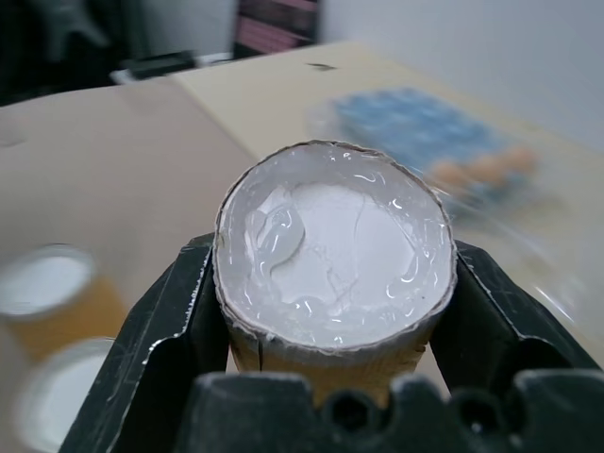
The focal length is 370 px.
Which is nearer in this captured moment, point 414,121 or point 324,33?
point 414,121

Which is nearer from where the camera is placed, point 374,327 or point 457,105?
point 374,327

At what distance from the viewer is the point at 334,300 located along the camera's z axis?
74 millimetres

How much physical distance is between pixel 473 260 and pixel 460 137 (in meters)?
0.403

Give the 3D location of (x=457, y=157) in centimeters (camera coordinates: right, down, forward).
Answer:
(17.1, -7.4, 39.7)

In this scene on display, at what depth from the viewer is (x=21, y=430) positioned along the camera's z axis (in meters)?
0.151

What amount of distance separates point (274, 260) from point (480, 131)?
45.5 cm

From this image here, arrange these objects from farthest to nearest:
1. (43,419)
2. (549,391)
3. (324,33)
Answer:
1. (324,33)
2. (43,419)
3. (549,391)

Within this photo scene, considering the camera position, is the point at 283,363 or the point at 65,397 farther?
the point at 65,397

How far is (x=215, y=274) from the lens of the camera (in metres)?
0.073

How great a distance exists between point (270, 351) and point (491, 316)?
4.0cm

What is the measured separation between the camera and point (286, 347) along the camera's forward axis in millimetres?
66

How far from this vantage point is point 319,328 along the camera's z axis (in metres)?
0.069

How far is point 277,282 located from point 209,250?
0.019 metres

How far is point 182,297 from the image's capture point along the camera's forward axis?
0.067 m

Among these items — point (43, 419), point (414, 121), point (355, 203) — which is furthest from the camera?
point (414, 121)

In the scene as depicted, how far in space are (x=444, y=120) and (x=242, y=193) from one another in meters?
0.448

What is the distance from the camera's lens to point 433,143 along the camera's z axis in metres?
0.422

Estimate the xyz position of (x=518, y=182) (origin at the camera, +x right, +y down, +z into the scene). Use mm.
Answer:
(248, -48, 414)

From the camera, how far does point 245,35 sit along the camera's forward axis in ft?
3.075

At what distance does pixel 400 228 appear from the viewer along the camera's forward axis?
8.2 cm

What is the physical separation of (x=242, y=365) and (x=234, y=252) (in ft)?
0.081

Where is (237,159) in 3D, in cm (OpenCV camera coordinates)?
(-7.3, -8.1, 45.4)
